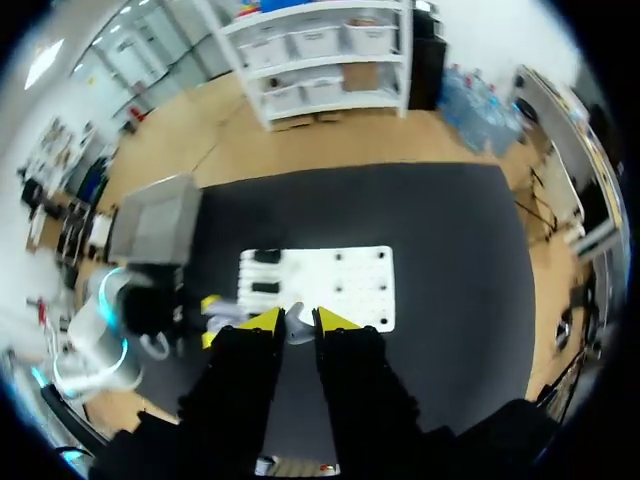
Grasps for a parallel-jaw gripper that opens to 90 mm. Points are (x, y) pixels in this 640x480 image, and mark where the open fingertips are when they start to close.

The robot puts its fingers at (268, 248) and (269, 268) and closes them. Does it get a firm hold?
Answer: Yes

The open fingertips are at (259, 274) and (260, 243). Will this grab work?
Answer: Yes

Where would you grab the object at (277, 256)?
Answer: [[268, 269], [270, 247]]

